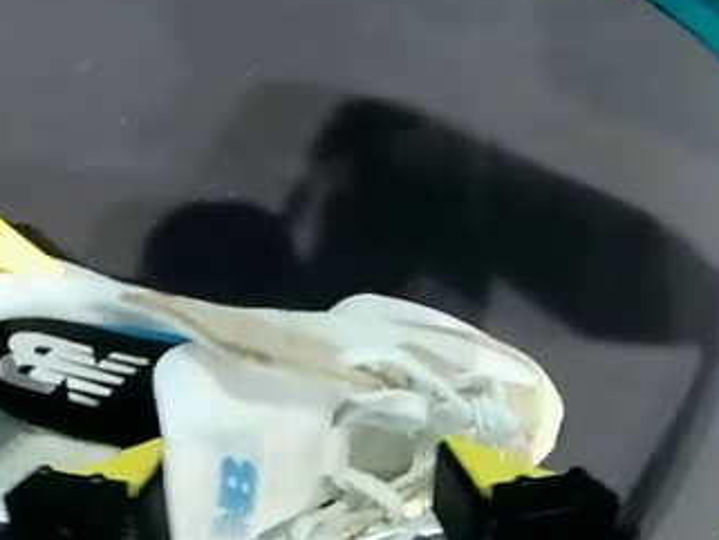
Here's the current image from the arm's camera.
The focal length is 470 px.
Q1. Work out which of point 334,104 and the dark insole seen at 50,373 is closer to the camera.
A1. The dark insole seen at 50,373.

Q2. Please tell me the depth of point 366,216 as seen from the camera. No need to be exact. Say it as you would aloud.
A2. Twenty-four centimetres.

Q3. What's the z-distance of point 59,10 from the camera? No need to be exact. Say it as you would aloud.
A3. Seventeen centimetres.

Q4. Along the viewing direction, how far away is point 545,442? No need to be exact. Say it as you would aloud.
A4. Twenty centimetres.

